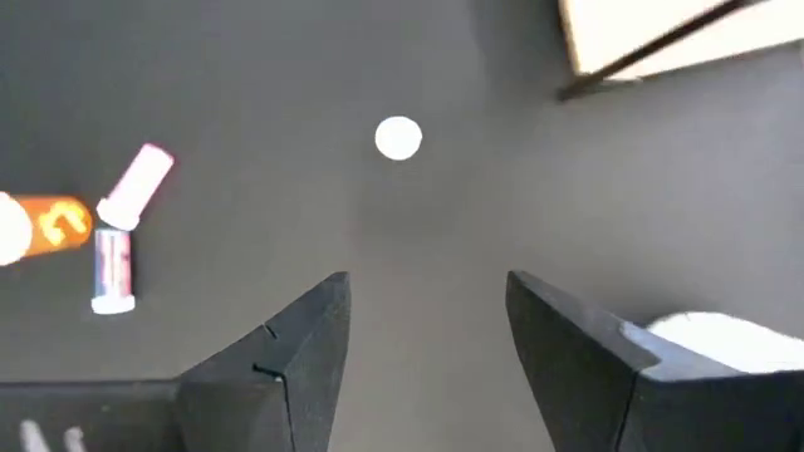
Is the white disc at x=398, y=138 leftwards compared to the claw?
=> yes
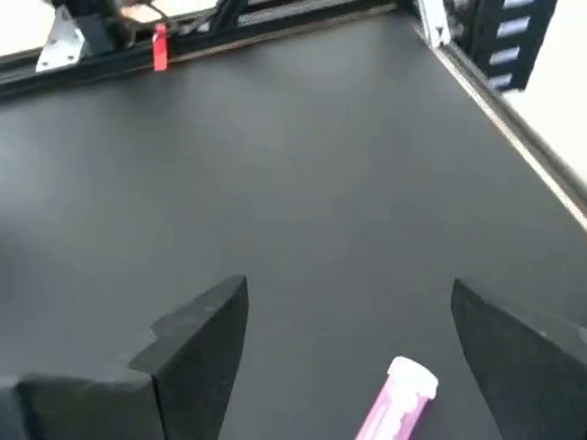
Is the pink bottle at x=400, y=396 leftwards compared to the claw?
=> no
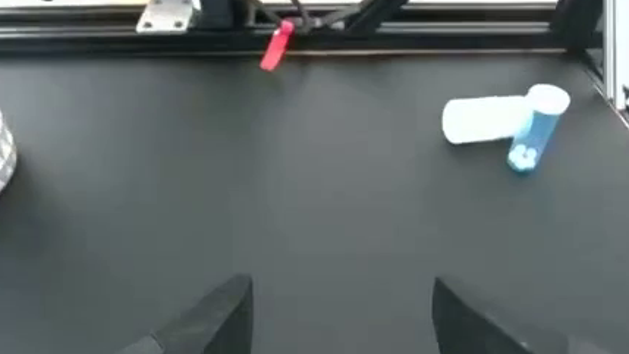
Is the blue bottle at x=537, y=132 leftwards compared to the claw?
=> no
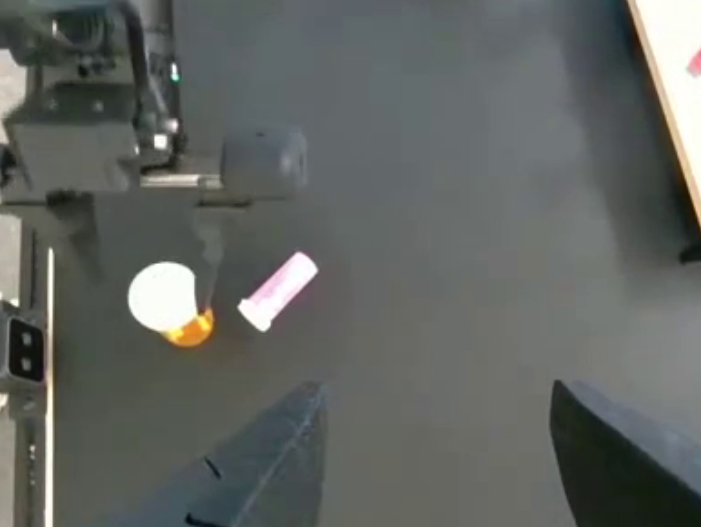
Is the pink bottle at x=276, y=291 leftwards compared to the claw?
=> yes
